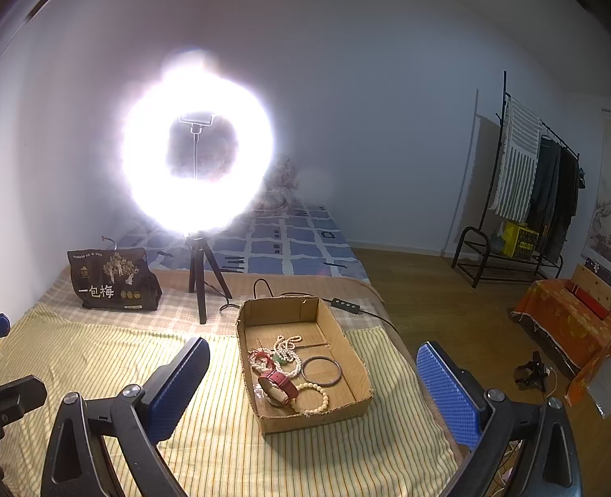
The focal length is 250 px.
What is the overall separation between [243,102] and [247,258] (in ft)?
1.761

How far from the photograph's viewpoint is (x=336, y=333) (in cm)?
43.7

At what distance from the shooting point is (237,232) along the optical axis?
1.050 meters

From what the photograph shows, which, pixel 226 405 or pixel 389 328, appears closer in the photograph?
pixel 226 405

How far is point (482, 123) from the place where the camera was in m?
1.575

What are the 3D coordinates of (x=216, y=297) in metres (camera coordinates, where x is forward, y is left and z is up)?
(0.576, 0.217, -0.117)

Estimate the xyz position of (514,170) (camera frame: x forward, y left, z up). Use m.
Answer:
(1.330, -1.560, 0.624)

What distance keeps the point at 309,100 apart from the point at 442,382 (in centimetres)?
177.8

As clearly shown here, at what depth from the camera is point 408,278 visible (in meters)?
1.553

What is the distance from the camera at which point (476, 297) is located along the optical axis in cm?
137.6

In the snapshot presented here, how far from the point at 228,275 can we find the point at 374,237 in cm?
148.4

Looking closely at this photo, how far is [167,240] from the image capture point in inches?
35.02

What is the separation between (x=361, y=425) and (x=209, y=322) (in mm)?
365

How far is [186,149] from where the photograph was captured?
0.404 m

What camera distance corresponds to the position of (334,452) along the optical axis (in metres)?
0.258

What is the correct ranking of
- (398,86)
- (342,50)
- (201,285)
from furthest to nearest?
(398,86), (342,50), (201,285)

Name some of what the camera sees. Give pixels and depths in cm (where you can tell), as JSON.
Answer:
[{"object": "red watch", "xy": [279, 384], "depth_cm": 30.1}, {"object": "clothes rack", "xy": [526, 178]}, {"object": "dark bangle", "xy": [322, 372]}, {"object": "open cardboard box", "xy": [352, 410], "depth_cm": 29.1}, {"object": "pearl necklace", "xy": [287, 349]}, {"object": "pale bead bracelet", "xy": [314, 398]}]

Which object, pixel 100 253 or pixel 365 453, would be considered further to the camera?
pixel 100 253
